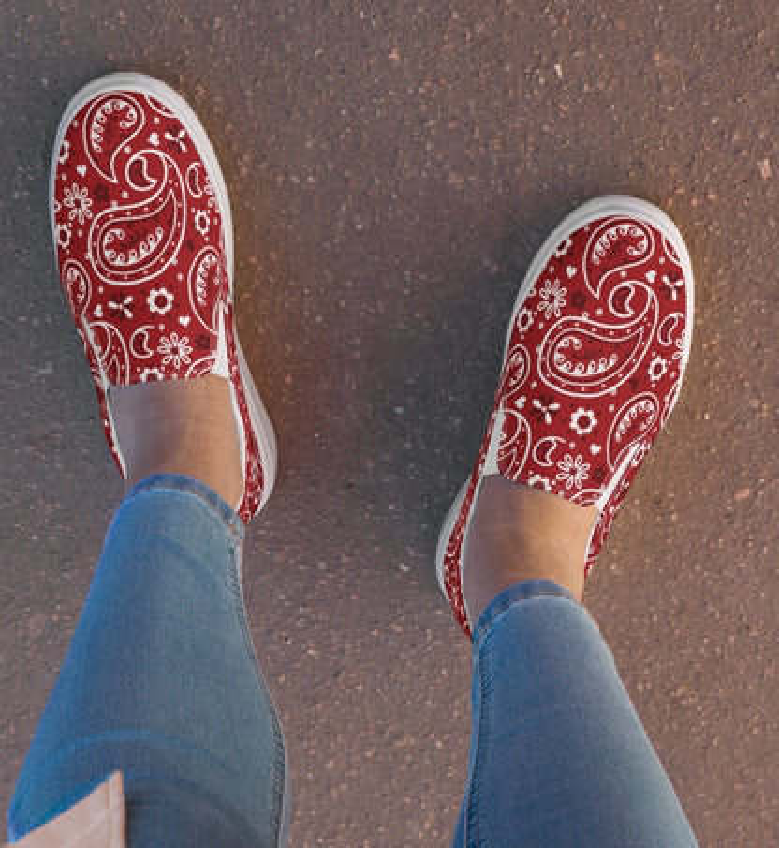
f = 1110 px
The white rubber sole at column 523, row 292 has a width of 9.9 centimeters.
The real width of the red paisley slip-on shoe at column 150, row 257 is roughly 9.4 centimeters.
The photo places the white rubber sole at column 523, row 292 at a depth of 61.4 centimeters.
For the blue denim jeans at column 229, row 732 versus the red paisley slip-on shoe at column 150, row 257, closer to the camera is the blue denim jeans.
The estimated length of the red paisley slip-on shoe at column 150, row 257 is 25.2 centimeters.
